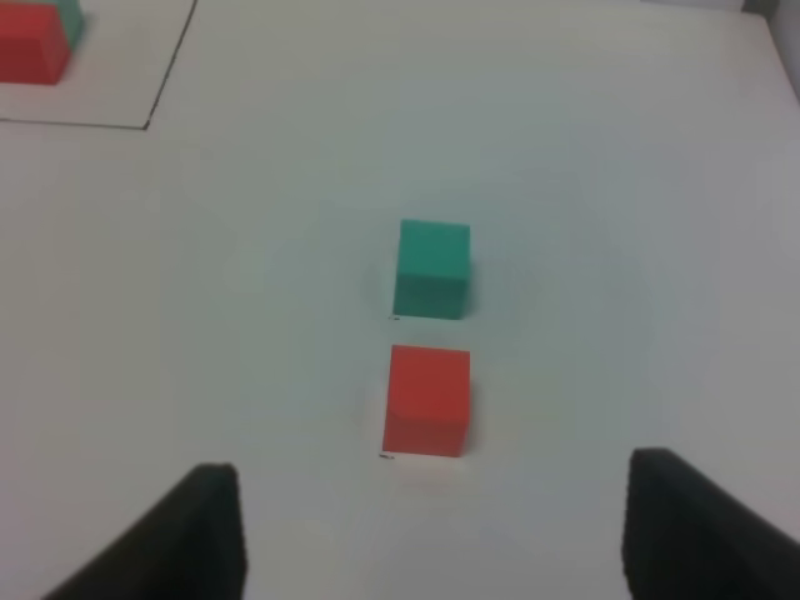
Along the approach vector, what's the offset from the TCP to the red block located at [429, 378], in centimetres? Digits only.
23.1
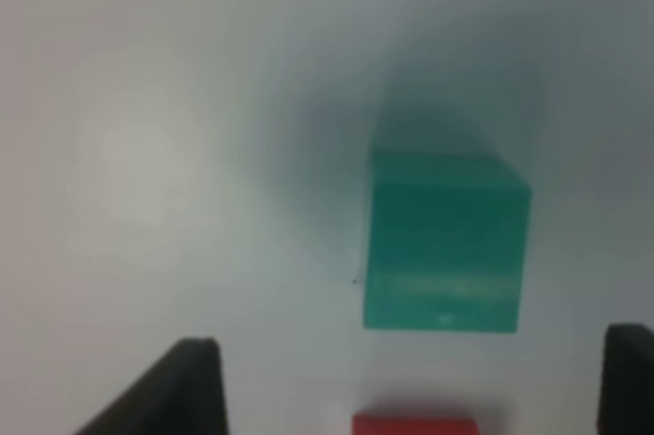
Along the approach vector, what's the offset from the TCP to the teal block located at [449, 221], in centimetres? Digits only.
7.4
